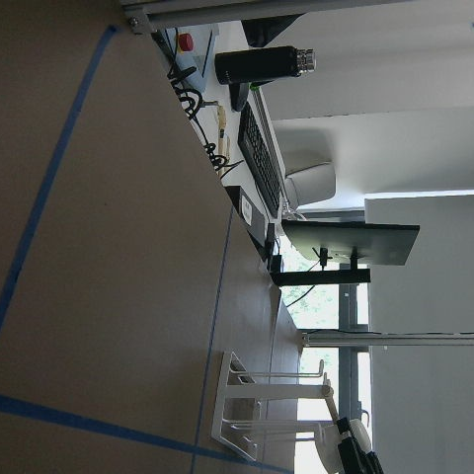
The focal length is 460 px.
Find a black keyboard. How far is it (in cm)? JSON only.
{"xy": [251, 143], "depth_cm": 127.6}
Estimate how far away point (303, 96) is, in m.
2.434
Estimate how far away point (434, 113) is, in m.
2.302
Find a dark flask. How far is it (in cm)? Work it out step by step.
Position in the image: (265, 64)
Opposite edges: (216, 69), (314, 60)
Span in pixels = sqrt((314 - 216)^2 + (69 - 60)^2) = 98 px
True span ≈ 22.6 cm
Depth = focal length * true span / span in pixels = 460 * 22.6 / 98 = 106.1 cm
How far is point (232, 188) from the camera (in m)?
0.987
